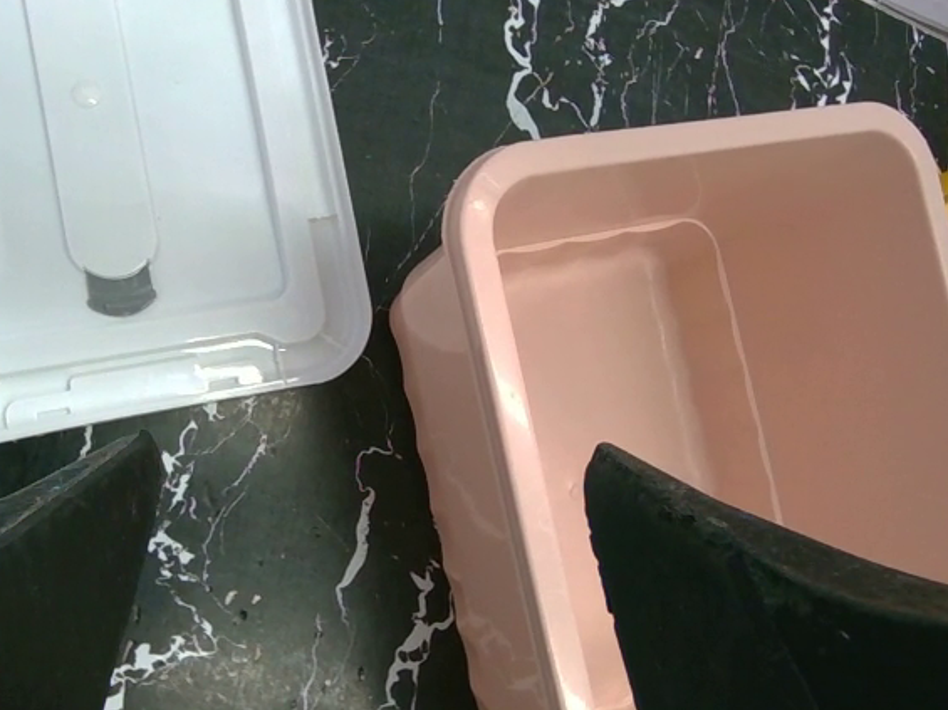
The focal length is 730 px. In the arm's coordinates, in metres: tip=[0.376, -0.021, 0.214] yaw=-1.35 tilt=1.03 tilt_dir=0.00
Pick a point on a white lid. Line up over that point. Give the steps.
White lid: at (67, 130)
Spot straight below the gripper: (236, 452)
Gap right in the image ≈ -0.079 m
Gap up in the image ≈ 0.143 m
Image right, in the arm's axes = (cos(yaw), sin(yaw)) = (cos(-1.35), sin(-1.35)) = (0.219, -0.976)
Image up, in the arm's axes = (-sin(yaw), cos(yaw)) = (0.976, 0.219)
Move = gap right × image right + gap up × image up = -0.079 × (0.219, -0.976) + 0.143 × (0.976, 0.219) = (0.122, 0.108) m
New position = tip + move = (0.376, -0.021) + (0.122, 0.108) = (0.498, 0.087) m
Distance to move = √(0.122² + 0.108²) = 0.163 m
Already lined up (within 0.02 m)? 0.163 ≥ 0.02, so no
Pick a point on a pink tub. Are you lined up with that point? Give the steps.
Pink tub: at (685, 299)
Spot straight below the gripper: (236, 452)
Gap right in the image ≈ 0.240 m
Gap up in the image ≈ 0.083 m
Image right, in the arm's axes = (cos(yaw), sin(yaw)) = (cos(-1.35), sin(-1.35)) = (0.219, -0.976)
Image up, in the arm's axes = (-sin(yaw), cos(yaw)) = (0.976, 0.219)
Move = gap right × image right + gap up × image up = 0.240 × (0.219, -0.976) + 0.083 × (0.976, 0.219) = (0.134, -0.216) m
New position = tip + move = (0.376, -0.021) + (0.134, -0.216) = (0.510, -0.237) m
Distance to move = √(0.134² + (-0.216)²) = 0.254 m
Lined up (within 0.02 m)? 0.254 ≥ 0.02, so no
